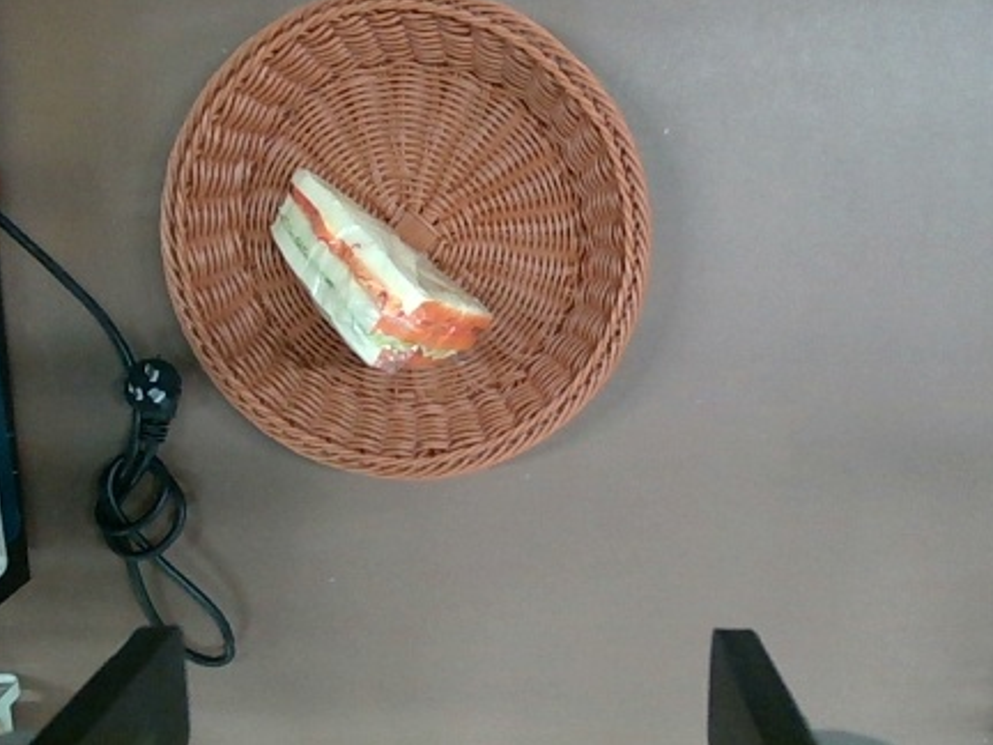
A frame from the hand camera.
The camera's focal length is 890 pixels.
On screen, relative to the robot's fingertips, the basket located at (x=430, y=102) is higher.
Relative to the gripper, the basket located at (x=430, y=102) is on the left.
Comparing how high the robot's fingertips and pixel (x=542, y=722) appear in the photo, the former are higher.
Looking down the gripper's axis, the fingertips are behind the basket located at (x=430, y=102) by 42.0 cm.
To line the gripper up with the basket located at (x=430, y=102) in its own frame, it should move 4.1 cm to the left and 14.3 cm up.
